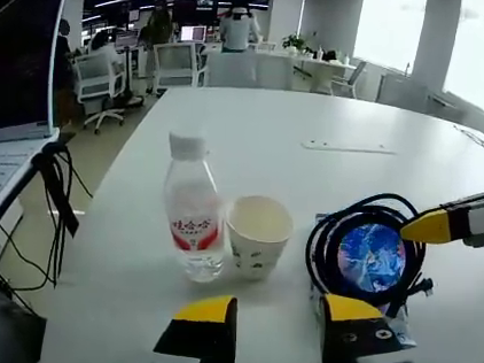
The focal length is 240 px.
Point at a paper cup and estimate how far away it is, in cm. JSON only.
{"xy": [260, 223], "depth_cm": 27.3}
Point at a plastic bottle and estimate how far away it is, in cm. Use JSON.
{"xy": [192, 194], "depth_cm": 18.8}
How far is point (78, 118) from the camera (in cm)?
246.0
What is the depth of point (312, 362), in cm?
20.0
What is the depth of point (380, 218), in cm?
21.2
